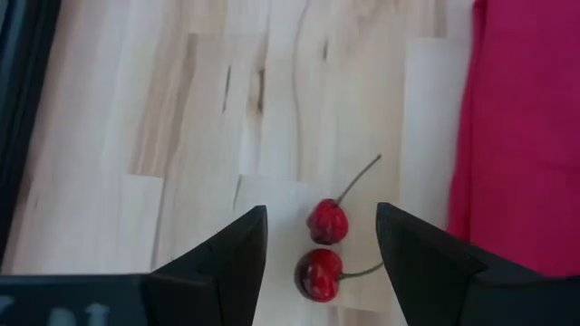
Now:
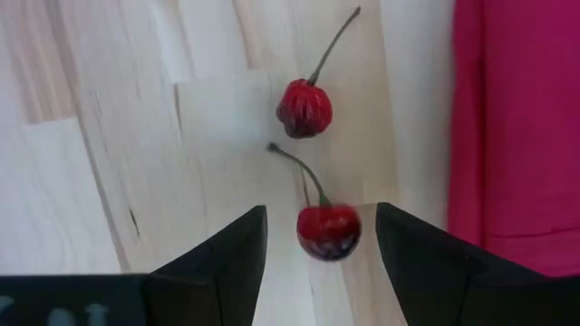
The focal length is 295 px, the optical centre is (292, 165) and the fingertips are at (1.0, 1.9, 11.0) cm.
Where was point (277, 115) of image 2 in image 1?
[307, 222]
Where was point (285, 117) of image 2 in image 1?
[311, 225]
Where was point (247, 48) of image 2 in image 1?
[299, 165]
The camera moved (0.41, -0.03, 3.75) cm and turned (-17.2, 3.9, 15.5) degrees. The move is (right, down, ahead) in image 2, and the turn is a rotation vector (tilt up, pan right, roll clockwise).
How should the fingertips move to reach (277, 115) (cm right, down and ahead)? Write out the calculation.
Same point in image 1: (307, 222)
Lens distortion: small, but the parallax is too slight for a reliable depth
Estimated depth ≈ 10.8 cm
Right of the camera = (x - centre x) · depth / focal length = (277 - 292) · 10.8 / 295 = -0.5 cm
Down from the camera = (y - centre y) · depth / focal length = (115 - 165) · 10.8 / 295 = -1.8 cm
From the fingertips = (right, down, depth) - fingertips = (-0.5, -1.8, 10.8) - (1.0, 1.9, 11.0) = (-1.5, -3.7, -0.2) cm
Would the fingertips close on that exact spot? no
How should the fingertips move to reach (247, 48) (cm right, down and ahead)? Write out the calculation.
Same point in image 1: (299, 165)
Lens distortion: small
Without the rotation = (299, 165) rotated by (17.2, -3.9, -15.5) degrees = (266, 76)
Parallax in y = 76 - 48 = 28 px
Pixels from centre = 76 - 165 = -89 px
Depth = (focal length · move down - pixels from centre · move ahead) / parallax = (295 · (-0.03) - (-89) · 3.75) / 28 = (-8.85 - (-333.75)) / 28 = 324.9 / 28 = 11.6 cm
Right of the camera = (x - centre x) · depth / focal length = (247 - 292) · 11.6 / 295 = -1.8 cm
Down from the camera = (y - centre y) · depth / focal length = (48 - 165) · 11.6 / 295 = -4.6 cm
From the fingertips = (right, down, depth) - fingertips = (-1.8, -4.6, 11.6) - (1.0, 1.9, 11.0) = (-2.8, -6.5, 0.6) cm
Would the fingertips close on that exact spot? no
